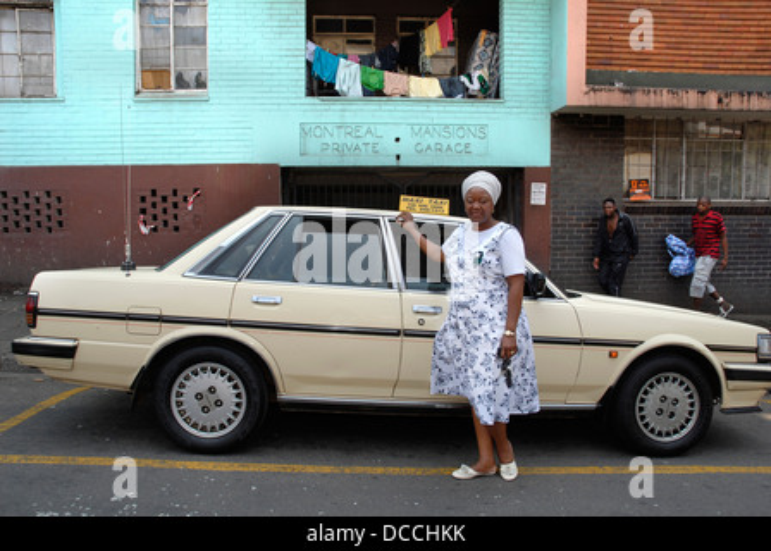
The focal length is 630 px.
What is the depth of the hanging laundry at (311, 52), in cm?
990.6
